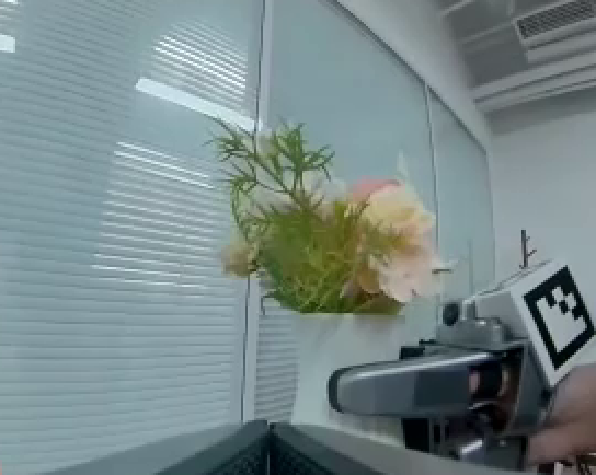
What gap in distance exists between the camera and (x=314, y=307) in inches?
7.19

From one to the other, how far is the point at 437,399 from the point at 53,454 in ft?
2.244

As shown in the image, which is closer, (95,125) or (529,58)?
(95,125)

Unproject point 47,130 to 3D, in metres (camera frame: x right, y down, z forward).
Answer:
(-0.474, -0.216, 0.520)

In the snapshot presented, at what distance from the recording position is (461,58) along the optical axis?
2.235 metres

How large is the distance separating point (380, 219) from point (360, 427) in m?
0.116

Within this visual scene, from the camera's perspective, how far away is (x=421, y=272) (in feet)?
0.563

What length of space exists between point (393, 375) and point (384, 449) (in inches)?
3.18

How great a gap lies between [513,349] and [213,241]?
2.133 feet

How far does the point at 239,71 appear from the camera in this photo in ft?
2.773

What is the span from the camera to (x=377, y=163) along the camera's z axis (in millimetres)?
1232

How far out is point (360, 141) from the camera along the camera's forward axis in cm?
117.1

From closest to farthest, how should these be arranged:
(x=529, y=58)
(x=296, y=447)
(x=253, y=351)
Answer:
1. (x=296, y=447)
2. (x=253, y=351)
3. (x=529, y=58)

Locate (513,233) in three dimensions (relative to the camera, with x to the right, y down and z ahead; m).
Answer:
(1.561, -0.049, 2.205)

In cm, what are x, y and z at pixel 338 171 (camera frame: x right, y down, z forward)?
(13.1, -21.2, 106.0)

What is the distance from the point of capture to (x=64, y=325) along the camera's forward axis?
509 millimetres

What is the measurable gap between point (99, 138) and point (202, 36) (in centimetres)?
40.9

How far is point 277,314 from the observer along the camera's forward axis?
32.62 inches

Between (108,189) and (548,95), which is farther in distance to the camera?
(548,95)

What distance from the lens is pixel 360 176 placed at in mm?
1138

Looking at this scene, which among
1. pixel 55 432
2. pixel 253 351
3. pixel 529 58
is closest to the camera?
pixel 55 432

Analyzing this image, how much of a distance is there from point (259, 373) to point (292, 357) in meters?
0.111

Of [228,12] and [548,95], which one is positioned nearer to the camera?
[228,12]
